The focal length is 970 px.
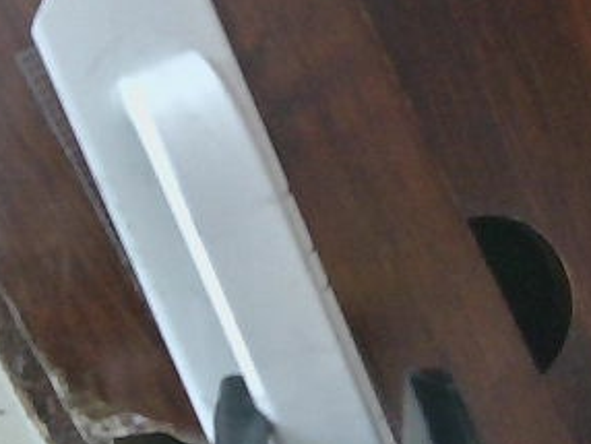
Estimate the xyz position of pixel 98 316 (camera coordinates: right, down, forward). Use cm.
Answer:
(-3.7, 1.8, 18.1)

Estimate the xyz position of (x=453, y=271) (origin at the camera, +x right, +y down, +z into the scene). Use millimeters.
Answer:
(30, 9, 186)

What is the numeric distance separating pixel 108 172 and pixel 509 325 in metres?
0.09

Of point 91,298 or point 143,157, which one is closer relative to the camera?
point 143,157

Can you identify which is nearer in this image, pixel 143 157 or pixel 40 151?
pixel 143 157

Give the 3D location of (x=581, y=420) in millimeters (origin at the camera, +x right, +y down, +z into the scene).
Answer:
(62, 43, 214)

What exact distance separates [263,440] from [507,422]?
0.08 meters

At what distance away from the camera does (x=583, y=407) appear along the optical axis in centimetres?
21.4

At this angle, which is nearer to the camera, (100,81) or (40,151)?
(100,81)

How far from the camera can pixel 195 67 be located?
0.15 metres

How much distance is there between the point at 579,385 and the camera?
0.21 m

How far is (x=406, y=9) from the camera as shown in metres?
0.20

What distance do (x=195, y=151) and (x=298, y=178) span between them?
45 millimetres

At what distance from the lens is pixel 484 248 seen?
0.678 ft

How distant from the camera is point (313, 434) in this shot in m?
0.15

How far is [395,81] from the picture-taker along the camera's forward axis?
0.651 ft

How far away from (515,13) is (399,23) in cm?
2.5

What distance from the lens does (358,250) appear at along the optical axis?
0.19 meters

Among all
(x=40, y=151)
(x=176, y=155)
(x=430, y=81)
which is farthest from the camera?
(x=430, y=81)

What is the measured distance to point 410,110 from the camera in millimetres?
200

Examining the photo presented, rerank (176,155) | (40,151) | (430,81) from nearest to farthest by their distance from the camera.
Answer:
(176,155)
(40,151)
(430,81)

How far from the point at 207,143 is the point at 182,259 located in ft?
0.08
